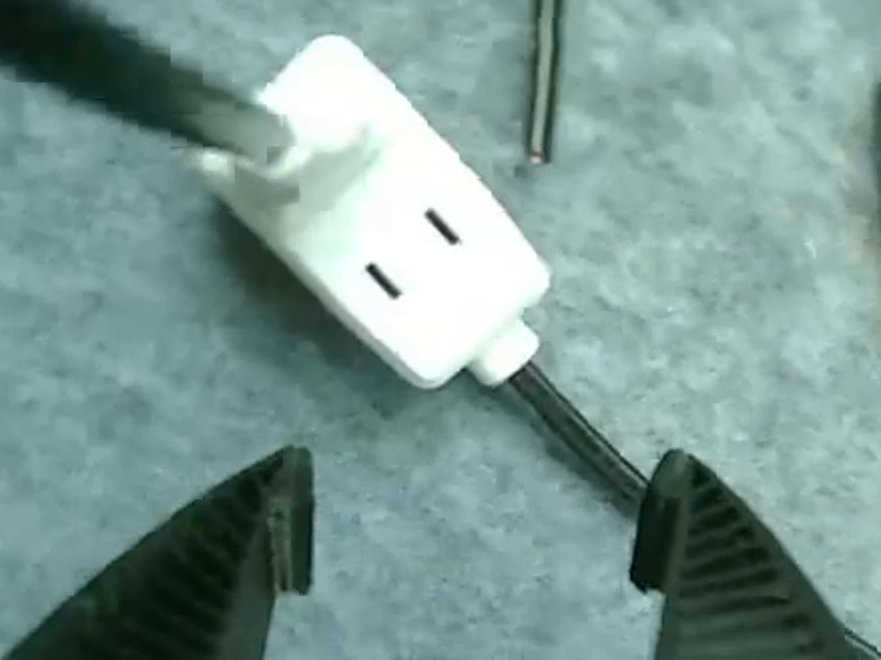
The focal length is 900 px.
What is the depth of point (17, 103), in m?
0.146
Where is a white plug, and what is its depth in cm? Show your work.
Pixel: (374, 211)
Edges: (321, 297), (460, 161)
Size in the image = sqrt((460 - 321)^2 + (297 - 161)^2) = 194 px
Physical size: about 2.8 cm
Distance = focal length * physical size / size in the image = 900 * 2.8 / 194 = 13.0 cm
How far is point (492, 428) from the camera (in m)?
0.158
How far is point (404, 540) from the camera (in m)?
0.161
